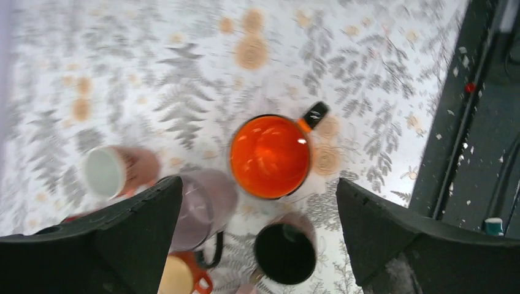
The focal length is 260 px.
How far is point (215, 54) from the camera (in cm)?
37.3
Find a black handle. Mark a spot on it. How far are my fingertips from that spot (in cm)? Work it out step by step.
Where the fingertips would meet: at (257, 183), depth ~ 14.9 cm
Black handle: at (314, 114), depth ~ 32.0 cm
Forward = object depth - fingertip depth = 32.0 - 14.9 = 17.1 cm
Right of the fingertips ~ 6.7 cm
Down from the fingertips ~ -6.1 cm
Total distance = sqrt(forward**2 + right**2 + down**2) = sqrt(17.1**2 + 6.7**2 + (-6.1)**2) = 19.4 cm
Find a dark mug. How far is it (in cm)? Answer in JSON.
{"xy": [286, 252], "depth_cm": 32.6}
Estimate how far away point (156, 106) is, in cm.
40.5
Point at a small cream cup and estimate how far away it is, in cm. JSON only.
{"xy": [178, 275], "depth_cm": 34.5}
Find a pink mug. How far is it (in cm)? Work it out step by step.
Pixel: (119, 171)
Edges: (117, 145), (123, 194)
Size in the image = sqrt((123 - 117)**2 + (194 - 145)**2) = 49 px
Physical size ~ 6.2 cm
Distance = focal length * physical size / size in the image = 260 * 6.2 / 49 = 32.9 cm
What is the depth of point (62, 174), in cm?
47.0
